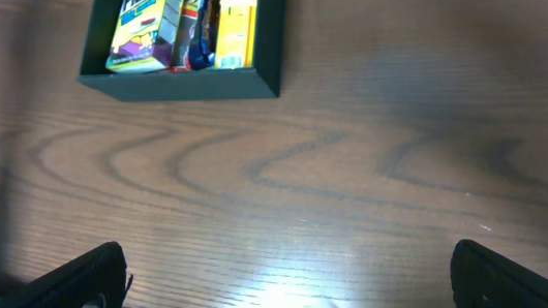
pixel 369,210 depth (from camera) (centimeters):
32.5
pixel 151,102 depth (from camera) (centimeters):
41.4
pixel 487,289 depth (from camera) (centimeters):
7.5
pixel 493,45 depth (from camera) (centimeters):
32.1
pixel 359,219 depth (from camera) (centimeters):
32.6
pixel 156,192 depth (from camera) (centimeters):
39.0
